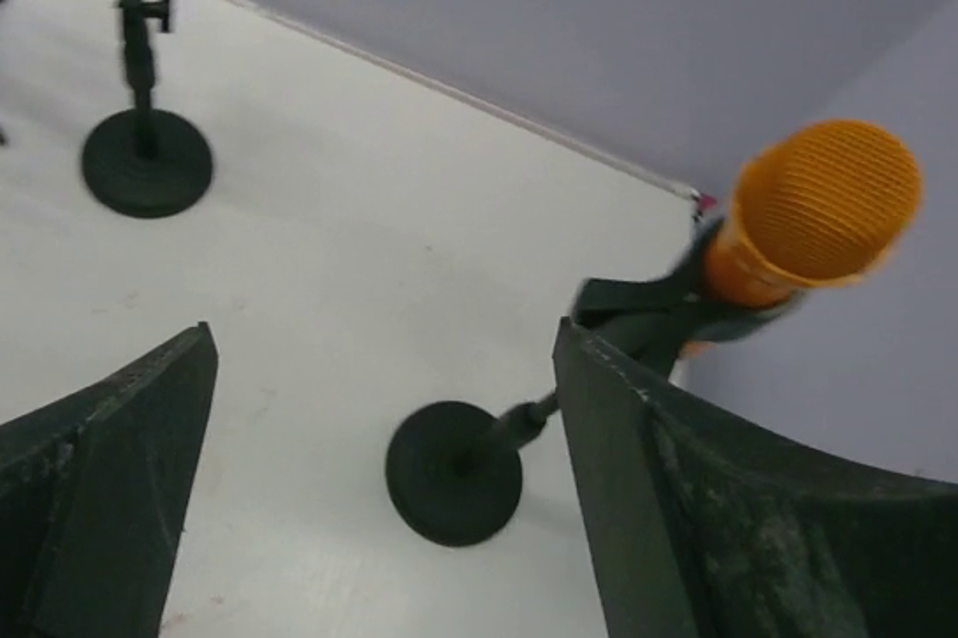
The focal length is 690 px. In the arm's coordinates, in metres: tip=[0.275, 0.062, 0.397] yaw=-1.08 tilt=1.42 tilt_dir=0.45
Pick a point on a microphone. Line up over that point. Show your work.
Microphone: at (823, 203)
Where the gripper would land: (254, 565)
Gap right in the image ~ 0.128 m
Gap up in the image ~ 0.052 m
Image right, in the arm's axes = (cos(yaw), sin(yaw)) = (cos(-1.08), sin(-1.08)) = (0.471, -0.882)
Image up, in the arm's axes = (-sin(yaw), cos(yaw)) = (0.882, 0.471)
Move = gap right * image right + gap up * image up = 0.128 * (0.471, -0.882) + 0.052 * (0.882, 0.471) = (0.106, -0.088) m
New position = tip + move = (0.275, 0.062) + (0.106, -0.088) = (0.381, -0.026) m
Distance to move = sqrt(0.106**2 + (-0.088)**2) = 0.138 m
Already lined up (within 0.02 m)? 0.138 >= 0.02, so no
